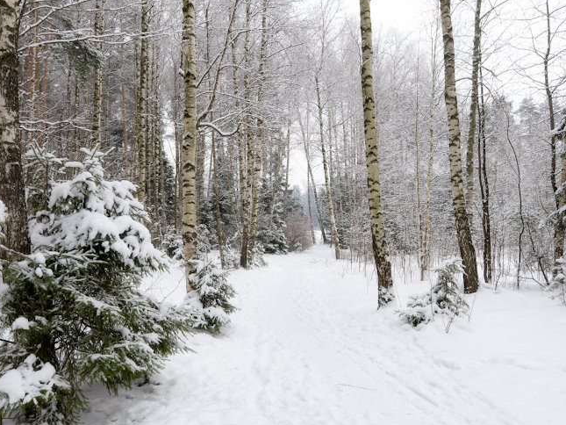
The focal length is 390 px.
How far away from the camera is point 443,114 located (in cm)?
1808

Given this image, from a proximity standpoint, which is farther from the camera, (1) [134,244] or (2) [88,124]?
(2) [88,124]

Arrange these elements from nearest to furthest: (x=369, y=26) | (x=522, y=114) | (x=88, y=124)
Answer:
(x=369, y=26), (x=88, y=124), (x=522, y=114)

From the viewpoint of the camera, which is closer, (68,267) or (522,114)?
(68,267)

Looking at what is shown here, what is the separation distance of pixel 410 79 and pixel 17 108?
2073 cm

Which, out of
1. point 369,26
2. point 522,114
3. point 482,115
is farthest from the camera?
point 522,114

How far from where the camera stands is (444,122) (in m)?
17.6

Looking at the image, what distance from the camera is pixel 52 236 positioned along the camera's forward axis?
3349 mm

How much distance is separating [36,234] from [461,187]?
23.8ft

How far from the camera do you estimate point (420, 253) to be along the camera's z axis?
14123 millimetres

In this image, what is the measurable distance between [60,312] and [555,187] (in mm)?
12065

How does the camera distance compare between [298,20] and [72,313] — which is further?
[298,20]

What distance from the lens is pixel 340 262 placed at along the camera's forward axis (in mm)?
17540

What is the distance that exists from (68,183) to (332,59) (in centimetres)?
1856

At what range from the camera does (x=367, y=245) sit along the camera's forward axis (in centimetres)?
1633

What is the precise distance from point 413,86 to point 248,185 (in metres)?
9.87

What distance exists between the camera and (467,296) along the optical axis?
7658 mm

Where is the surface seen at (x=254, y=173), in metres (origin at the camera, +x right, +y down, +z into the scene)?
(-1.06, -1.54, 14.52)

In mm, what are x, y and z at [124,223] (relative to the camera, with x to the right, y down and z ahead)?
(-1372, 79, 3339)

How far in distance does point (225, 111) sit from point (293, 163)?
12959 mm

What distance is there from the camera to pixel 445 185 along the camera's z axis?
22.2m

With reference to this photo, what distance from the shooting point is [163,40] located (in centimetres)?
1549

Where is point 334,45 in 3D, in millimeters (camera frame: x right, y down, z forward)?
(2781, -9054, 20219)
